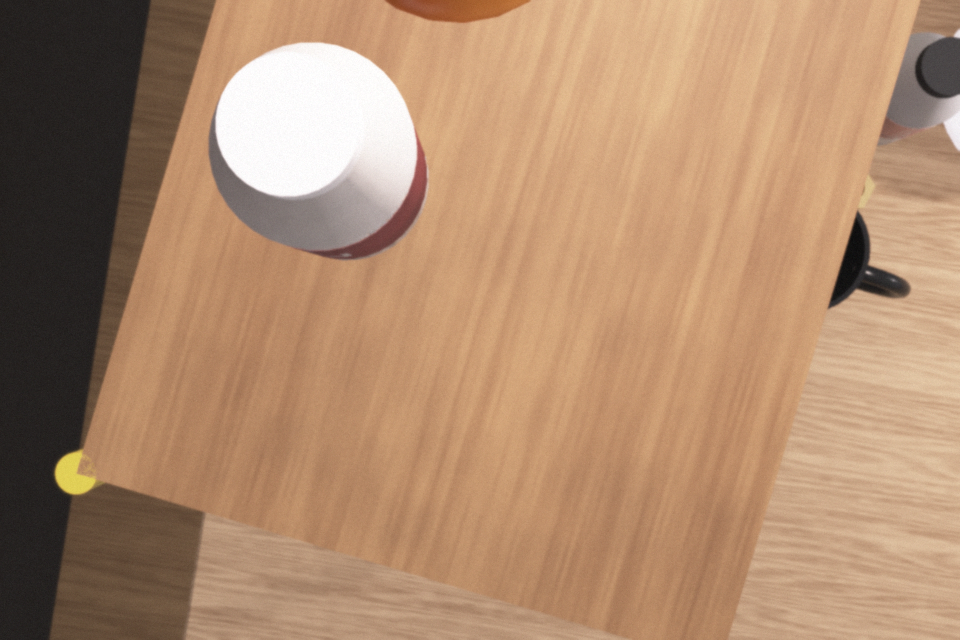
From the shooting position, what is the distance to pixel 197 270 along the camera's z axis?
483 millimetres

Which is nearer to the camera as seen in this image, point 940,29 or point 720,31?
point 720,31

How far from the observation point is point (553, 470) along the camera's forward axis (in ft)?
1.58

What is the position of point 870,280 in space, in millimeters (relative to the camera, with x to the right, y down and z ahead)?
(215, -22, 879)

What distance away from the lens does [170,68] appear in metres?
1.89

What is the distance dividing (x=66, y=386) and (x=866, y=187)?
3.579ft

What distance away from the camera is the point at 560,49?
1.580 ft

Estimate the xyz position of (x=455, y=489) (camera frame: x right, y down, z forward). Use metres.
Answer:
(-0.007, 0.051, 0.483)

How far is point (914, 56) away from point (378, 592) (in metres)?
0.44

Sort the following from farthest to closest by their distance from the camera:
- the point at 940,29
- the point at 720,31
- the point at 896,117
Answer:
1. the point at 940,29
2. the point at 896,117
3. the point at 720,31

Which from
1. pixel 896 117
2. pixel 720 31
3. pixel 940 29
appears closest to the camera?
pixel 720 31

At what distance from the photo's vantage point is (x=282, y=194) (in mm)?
334

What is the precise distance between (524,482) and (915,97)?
17.68 inches

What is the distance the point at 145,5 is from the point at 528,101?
4.826ft

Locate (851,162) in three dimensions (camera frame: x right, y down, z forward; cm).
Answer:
(11.2, -4.8, 48.2)

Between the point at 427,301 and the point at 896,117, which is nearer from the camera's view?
the point at 427,301

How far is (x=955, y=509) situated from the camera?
970 millimetres

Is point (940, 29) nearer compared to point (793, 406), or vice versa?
point (793, 406)

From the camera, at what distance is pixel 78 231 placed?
172.7cm

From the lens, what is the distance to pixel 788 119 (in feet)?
1.58

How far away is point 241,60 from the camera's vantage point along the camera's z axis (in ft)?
1.58

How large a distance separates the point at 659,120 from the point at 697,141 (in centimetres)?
1.3

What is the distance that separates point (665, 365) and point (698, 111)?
77 millimetres
